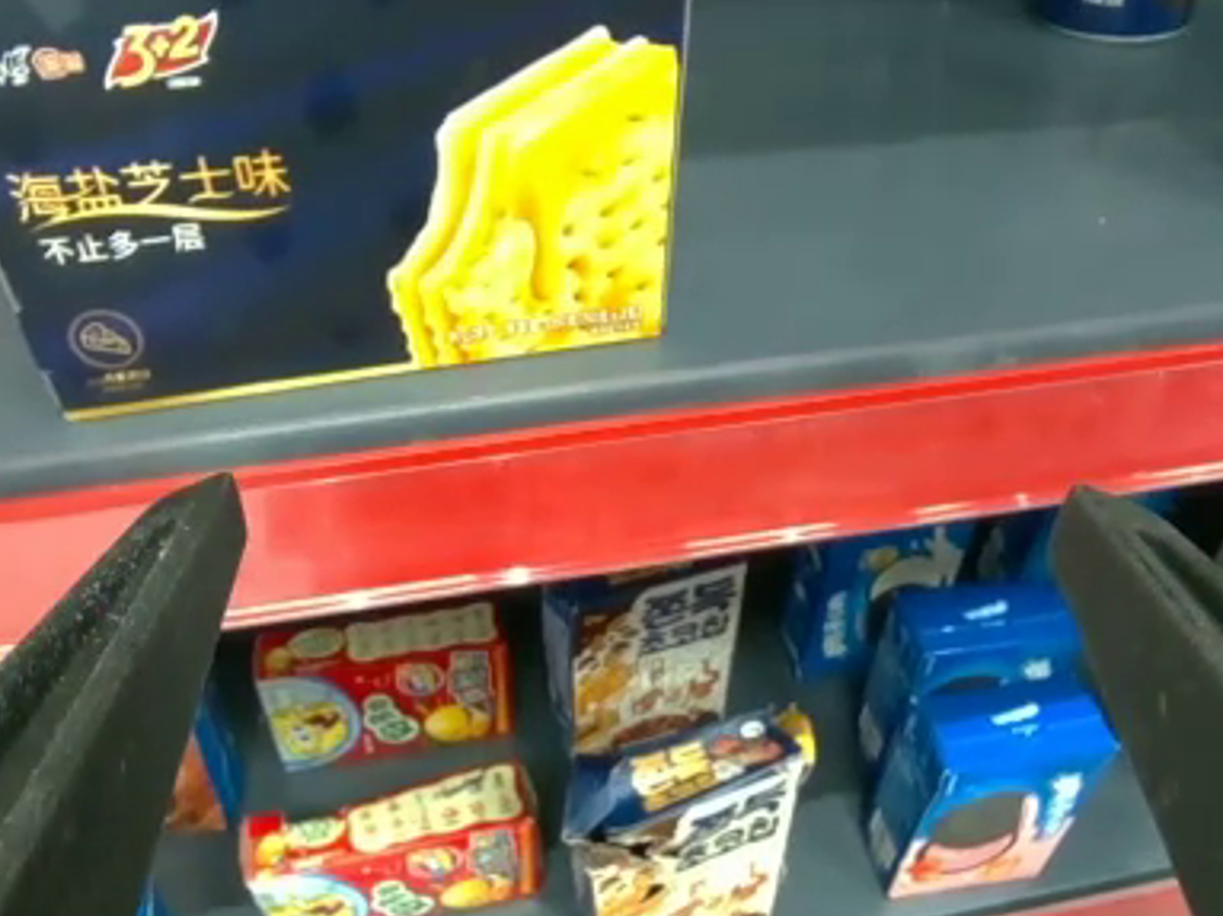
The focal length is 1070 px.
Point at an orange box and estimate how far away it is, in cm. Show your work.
Pixel: (419, 853)
Edge pixels: (250, 887), (534, 827)
Apparent span = sqrt((534 - 250)^2 + (887 - 827)^2) = 290 px
Actual span: about 14.6 cm
Depth = focal length * actual span / apparent span = 1070 * 14.6 / 290 = 53.9 cm
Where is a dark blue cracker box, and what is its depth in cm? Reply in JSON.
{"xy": [285, 205], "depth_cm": 23.3}
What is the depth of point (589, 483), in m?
0.264
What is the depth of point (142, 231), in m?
0.230
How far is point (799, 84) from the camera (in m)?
0.399
